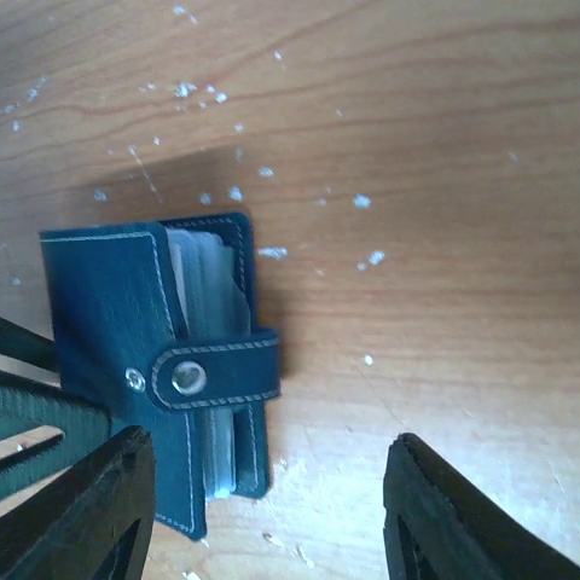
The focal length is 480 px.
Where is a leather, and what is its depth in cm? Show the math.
Position in the image: (116, 313)
Opposite edges: (150, 222), (193, 538)
Apparent span = √((193 - 150)² + (538 - 222)²) = 319 px
True span ≈ 9.9 cm
Distance = focal length × true span / apparent span = 480 × 9.9 / 319 = 14.9 cm
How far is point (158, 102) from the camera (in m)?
0.176
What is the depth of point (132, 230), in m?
0.141
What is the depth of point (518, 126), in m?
0.125
